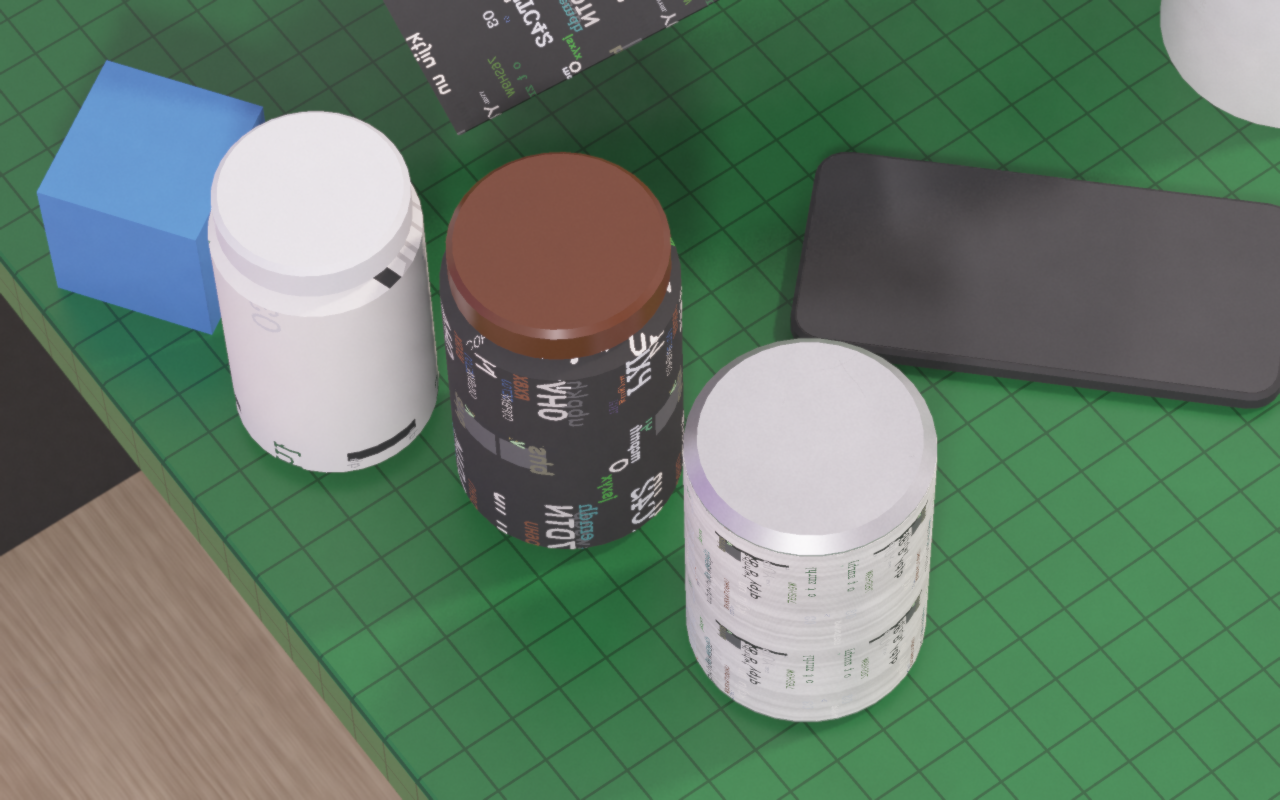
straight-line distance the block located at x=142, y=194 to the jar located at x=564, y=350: 0.18 m
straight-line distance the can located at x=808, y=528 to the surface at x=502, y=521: 0.15 m
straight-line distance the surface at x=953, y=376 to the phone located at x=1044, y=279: 0.04 m
